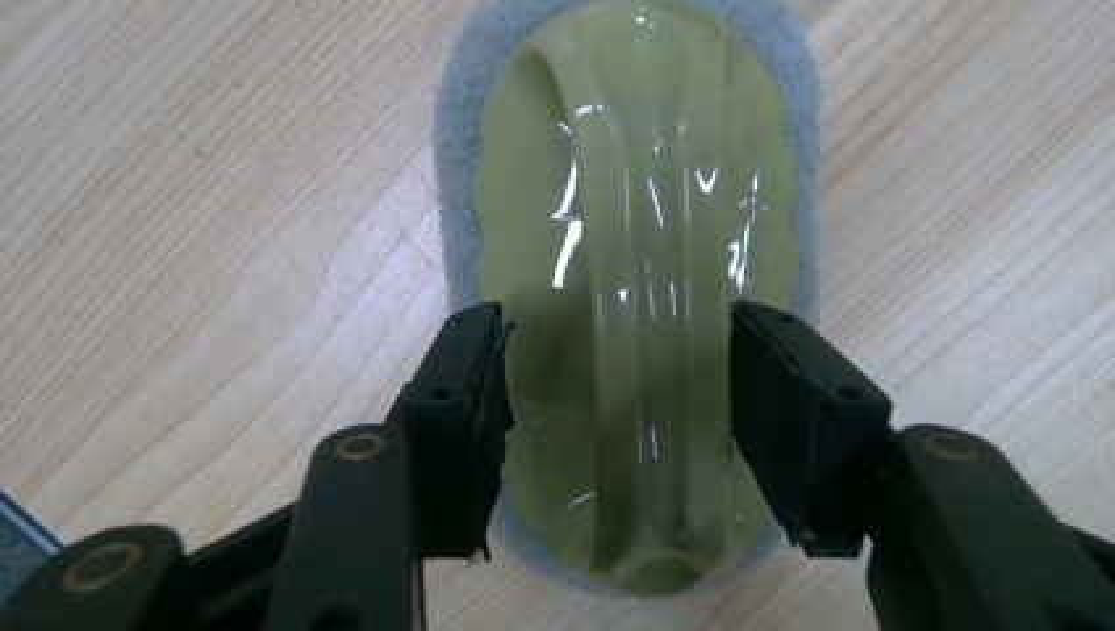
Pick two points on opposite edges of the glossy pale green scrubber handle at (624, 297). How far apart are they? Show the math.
True size ≈ 5.4 cm
Endpoints: (506, 301), (790, 292)
Size in the image = sqrt((790 - 506)^2 + (301 - 292)^2) = 284 px
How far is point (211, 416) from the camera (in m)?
0.15
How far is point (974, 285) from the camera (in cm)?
13.6
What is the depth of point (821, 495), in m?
0.07
